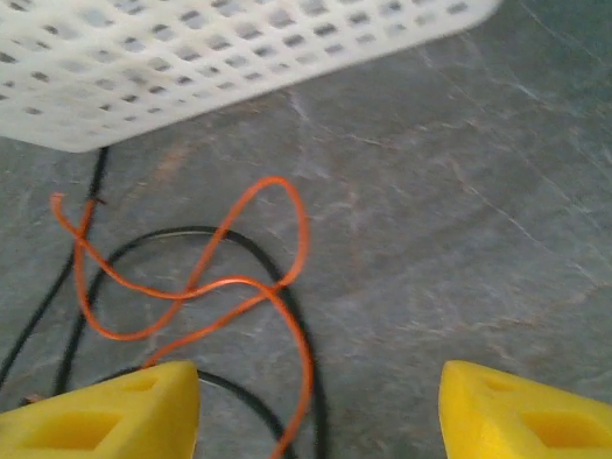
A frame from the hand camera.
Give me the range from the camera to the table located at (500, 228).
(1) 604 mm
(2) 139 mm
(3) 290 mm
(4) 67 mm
2
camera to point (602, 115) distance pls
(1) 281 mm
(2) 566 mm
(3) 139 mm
3
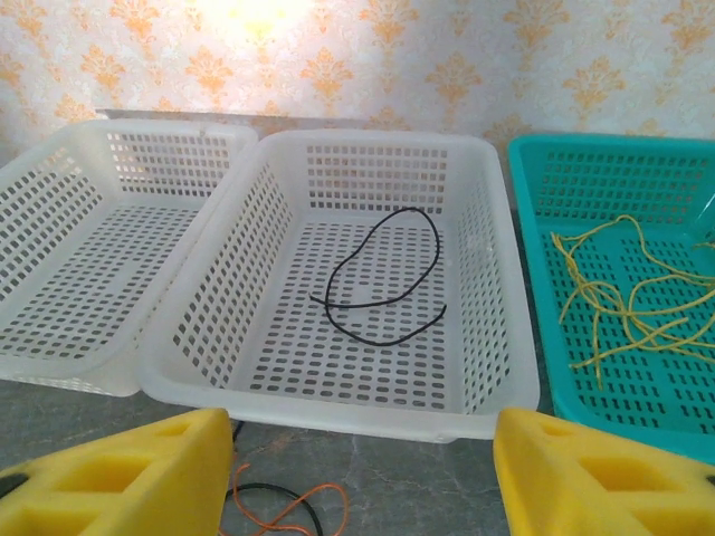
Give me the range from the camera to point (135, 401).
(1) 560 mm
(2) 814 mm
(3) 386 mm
3
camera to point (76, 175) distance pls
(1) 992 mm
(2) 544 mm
2
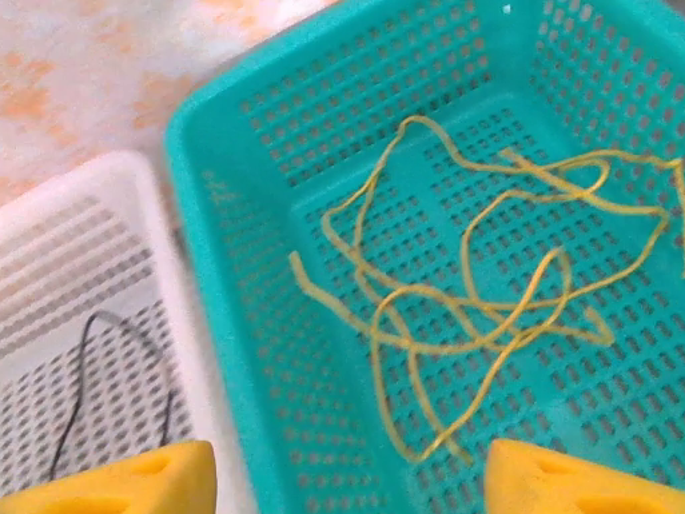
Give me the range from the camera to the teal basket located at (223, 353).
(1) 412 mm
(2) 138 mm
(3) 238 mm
3
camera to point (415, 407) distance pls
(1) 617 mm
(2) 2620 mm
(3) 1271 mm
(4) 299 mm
4
